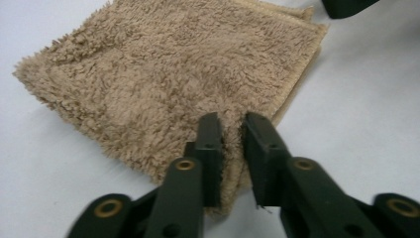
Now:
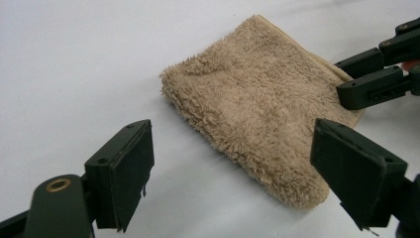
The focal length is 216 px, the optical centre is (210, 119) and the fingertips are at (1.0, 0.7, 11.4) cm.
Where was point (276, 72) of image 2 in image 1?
[186, 31]
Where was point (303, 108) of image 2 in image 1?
[220, 72]
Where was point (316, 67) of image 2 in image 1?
[242, 9]
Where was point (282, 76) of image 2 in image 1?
[196, 34]
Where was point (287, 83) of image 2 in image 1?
[202, 41]
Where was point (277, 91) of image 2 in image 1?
[184, 56]
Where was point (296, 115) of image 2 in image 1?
[210, 86]
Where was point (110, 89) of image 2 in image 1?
out of view
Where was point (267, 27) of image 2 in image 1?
out of view
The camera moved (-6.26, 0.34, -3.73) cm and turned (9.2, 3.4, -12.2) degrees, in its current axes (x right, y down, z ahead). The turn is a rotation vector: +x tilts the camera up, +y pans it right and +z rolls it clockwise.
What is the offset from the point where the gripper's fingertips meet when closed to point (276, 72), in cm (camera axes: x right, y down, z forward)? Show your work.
Match in image 1: (186, 31)
Lens distortion: small
Corrected for the turn = (186, 31) rotated by (-9.2, -3.4, 12.2) degrees = (189, 64)
Shift in x = 189 - 276 = -87 px
Pixels from centre = 189 - 210 = -21 px
Depth = (focal length * move right - pixels from centre * move ahead) / shift = (216 * (-6.26) - (-21) * (-3.73)) / (-87) = (-1352.16 - 78.33) / (-87) = -1430.49 / (-87) = 16.4 cm
Right of the camera = (x - centre x) * depth / focal length = (276 - 210) * 16.4 / 216 = 5.0 cm
Down from the camera = (y - centre y) * depth / focal length = (72 - 119) * 16.4 / 216 = -3.6 cm
From the fingertips = (right, down, depth) - fingertips = (5.0, -3.6, 16.4) - (1.0, 0.7, 11.4) = (4.0, -4.3, 5.0) cm
Would closing now pinch that exact spot? no
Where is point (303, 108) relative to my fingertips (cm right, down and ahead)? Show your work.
Match in image 1: (220, 72)
Lens distortion: small
Corrected for the turn = (220, 72) rotated by (-9.2, -3.4, 12.2) degrees = (213, 109)
Shift in x = 213 - 303 = -90 px
Pixels from centre = 213 - 210 = 3 px
Depth = (focal length * move right - pixels from centre * move ahead) / shift = (216 * (-6.26) - 3 * (-3.73)) / (-90) = (-1352.16 - (-11.19)) / (-90) = -1340.97 / (-90) = 14.9 cm
Right of the camera = (x - centre x) * depth / focal length = (303 - 210) * 14.9 / 216 = 6.4 cm
Down from the camera = (y - centre y) * depth / focal length = (108 - 119) * 14.9 / 216 = -0.8 cm
From the fingertips = (right, down, depth) - fingertips = (6.4, -0.8, 14.9) - (1.0, 0.7, 11.4) = (5.4, -1.5, 3.5) cm
Would closing now pinch that exact spot? no
